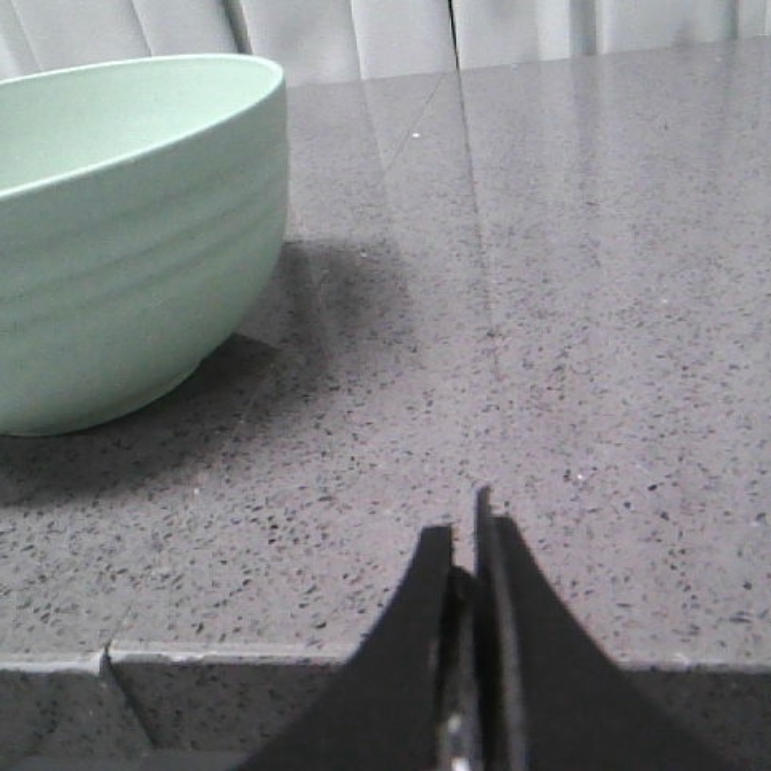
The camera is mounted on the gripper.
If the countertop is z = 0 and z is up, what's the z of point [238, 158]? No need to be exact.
86mm
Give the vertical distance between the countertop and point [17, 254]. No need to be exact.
81mm
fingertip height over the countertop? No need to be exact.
59mm
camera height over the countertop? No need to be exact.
147mm
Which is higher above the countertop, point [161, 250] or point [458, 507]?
Point [161, 250]
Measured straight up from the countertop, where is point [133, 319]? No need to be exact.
52mm
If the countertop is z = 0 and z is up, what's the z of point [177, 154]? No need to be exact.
94mm
